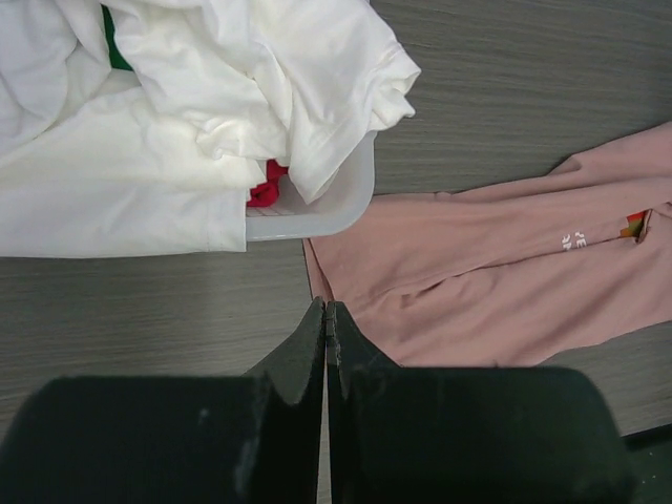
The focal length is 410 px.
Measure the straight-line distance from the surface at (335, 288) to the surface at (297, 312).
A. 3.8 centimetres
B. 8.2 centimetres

A

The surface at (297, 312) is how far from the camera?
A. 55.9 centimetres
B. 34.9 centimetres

B

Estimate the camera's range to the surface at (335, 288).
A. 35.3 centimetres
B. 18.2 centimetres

A

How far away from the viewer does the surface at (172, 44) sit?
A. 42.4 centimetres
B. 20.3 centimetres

B

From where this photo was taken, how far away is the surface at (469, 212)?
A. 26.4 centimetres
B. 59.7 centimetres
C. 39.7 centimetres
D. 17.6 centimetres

C

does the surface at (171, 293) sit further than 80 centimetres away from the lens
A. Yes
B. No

B

